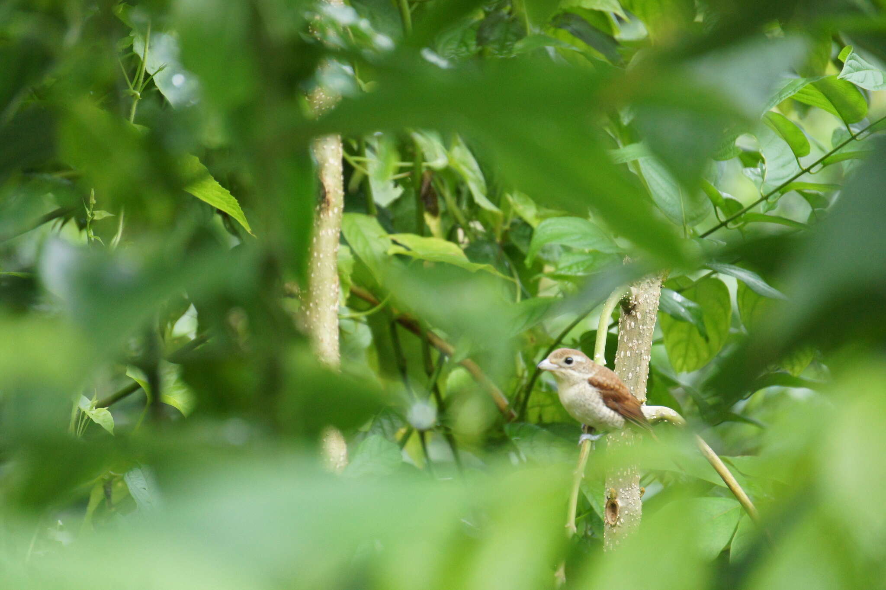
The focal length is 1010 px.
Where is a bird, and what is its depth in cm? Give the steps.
Pixel: (593, 393)
Edges: (548, 354), (650, 432)
Size in the image = sqrt((650 - 548)**2 + (432 - 354)**2) = 128 px
Actual size ~ 14.6 cm
Distance from the camera = focal length * actual size / size in the image = 1010 * 14.6 / 128 = 115.2 cm
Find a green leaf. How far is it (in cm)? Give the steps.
Pixel: (436, 252)
Edges: (388, 236), (509, 277)
Size in the image = sqrt((509 - 388)**2 + (277 - 236)**2) = 128 px
Actual size ~ 13.4 cm
Distance from the camera = focal length * actual size / size in the image = 1010 * 13.4 / 128 = 105.7 cm
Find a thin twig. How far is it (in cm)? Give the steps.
Pixel: (445, 351)
Edges: (354, 285), (515, 414)
Size in the image = sqrt((515 - 354)**2 + (414 - 285)**2) = 206 px
Actual size ~ 24.5 cm
Distance from the camera = focal length * actual size / size in the image = 1010 * 24.5 / 206 = 120.1 cm
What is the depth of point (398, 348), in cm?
121.1
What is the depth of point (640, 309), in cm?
90.5
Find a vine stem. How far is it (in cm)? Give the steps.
Pixel: (587, 443)
Edges: (568, 535), (616, 289)
Size in the image = sqrt((616 - 568)**2 + (535 - 289)**2) = 251 px
Actual size ~ 23.7 cm
Distance from the camera = focal length * actual size / size in the image = 1010 * 23.7 / 251 = 95.4 cm
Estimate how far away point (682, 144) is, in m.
0.444
